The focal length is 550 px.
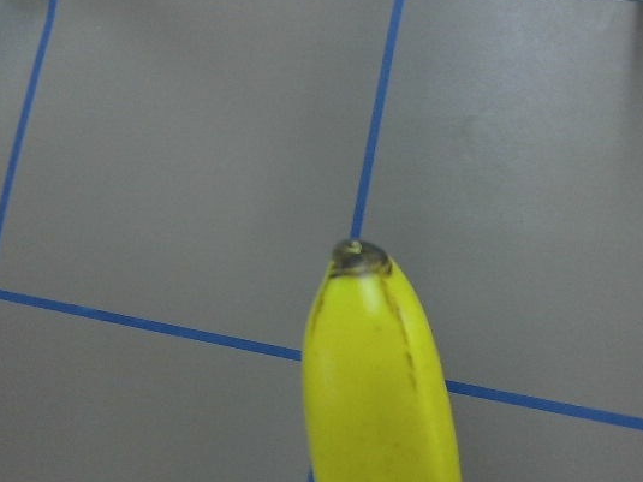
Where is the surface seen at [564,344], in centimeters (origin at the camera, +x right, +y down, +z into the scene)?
(22.1, 9.4, 49.7)

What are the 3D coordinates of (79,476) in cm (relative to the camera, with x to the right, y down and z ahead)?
(-24.2, 23.7, 57.0)

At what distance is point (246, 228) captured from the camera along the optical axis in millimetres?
572

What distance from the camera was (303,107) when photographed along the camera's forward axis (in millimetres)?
577

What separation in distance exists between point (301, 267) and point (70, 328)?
10.03 inches

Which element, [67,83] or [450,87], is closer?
[450,87]

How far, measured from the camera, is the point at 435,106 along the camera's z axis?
55.0 centimetres

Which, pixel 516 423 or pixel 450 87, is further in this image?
pixel 450 87

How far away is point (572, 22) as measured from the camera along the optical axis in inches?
21.00

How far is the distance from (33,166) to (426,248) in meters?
0.444

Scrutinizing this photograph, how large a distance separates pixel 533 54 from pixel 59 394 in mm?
592

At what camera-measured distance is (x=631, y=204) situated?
50.2 cm

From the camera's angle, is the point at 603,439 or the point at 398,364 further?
the point at 603,439

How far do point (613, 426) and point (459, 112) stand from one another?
1.054ft

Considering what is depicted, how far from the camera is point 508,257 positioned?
517 mm

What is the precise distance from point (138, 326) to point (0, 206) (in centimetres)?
21.9

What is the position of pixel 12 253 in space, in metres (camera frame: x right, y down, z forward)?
(-0.338, 0.013, 0.621)

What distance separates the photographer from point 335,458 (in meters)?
0.130

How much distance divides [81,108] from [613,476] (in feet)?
2.132

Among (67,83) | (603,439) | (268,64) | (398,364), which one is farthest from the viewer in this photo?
(67,83)

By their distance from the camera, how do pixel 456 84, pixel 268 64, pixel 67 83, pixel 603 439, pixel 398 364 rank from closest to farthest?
pixel 398 364
pixel 603 439
pixel 456 84
pixel 268 64
pixel 67 83

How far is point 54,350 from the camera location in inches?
23.41

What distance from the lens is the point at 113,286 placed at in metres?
0.592
